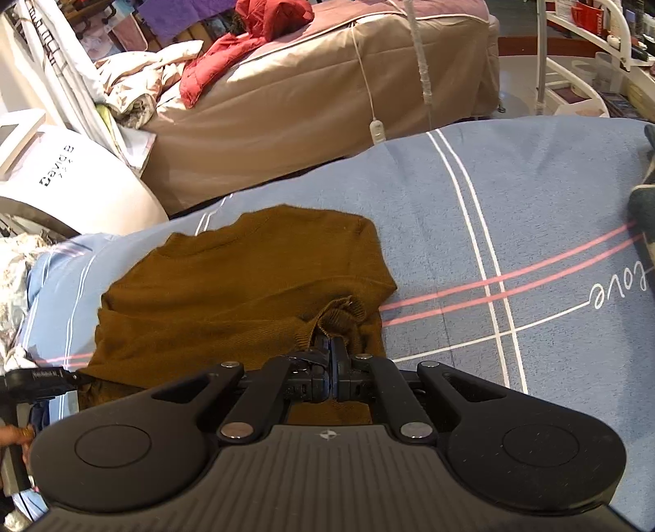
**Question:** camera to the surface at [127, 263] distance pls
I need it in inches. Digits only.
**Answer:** 14.7

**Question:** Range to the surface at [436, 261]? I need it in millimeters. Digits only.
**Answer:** 228

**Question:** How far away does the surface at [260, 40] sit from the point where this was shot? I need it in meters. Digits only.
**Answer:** 0.737

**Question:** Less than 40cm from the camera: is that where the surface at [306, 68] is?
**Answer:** No

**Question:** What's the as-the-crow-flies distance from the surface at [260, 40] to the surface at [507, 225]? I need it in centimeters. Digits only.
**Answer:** 93.8

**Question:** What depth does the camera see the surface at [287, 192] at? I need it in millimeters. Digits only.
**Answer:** 328

